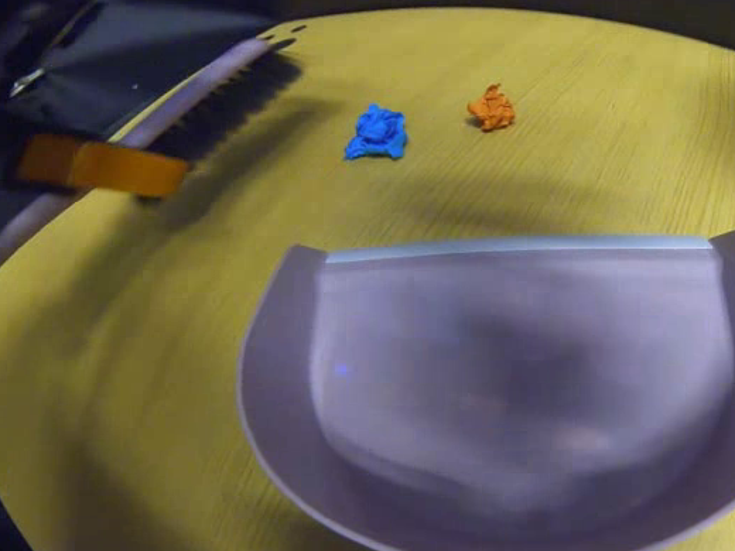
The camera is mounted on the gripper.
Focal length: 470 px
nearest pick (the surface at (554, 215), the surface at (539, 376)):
The surface at (539, 376)
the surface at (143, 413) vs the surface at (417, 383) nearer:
The surface at (417, 383)
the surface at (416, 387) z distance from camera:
0.163 m
